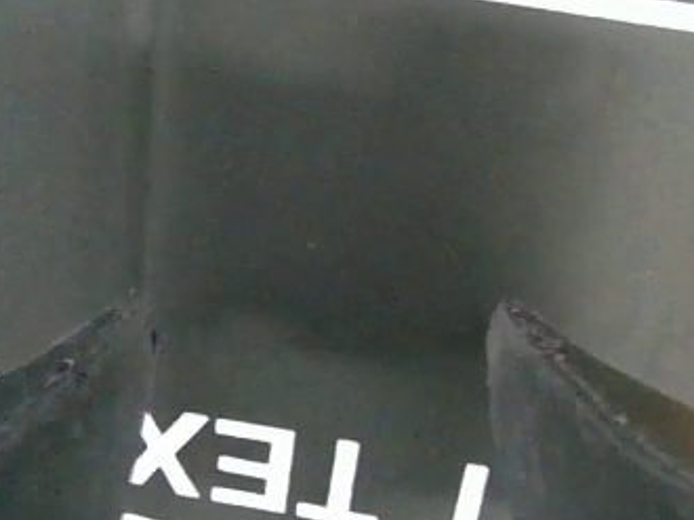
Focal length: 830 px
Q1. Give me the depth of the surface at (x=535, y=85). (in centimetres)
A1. Around 14.1 centimetres.

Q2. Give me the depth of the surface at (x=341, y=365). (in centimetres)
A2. Around 16.7 centimetres.

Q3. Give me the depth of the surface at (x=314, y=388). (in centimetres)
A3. Around 17.0 centimetres.

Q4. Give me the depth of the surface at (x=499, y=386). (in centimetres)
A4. Around 14.3 centimetres.

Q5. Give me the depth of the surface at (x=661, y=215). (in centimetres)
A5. Around 14.8 centimetres.

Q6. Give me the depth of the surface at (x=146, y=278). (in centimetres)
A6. Around 16.4 centimetres.

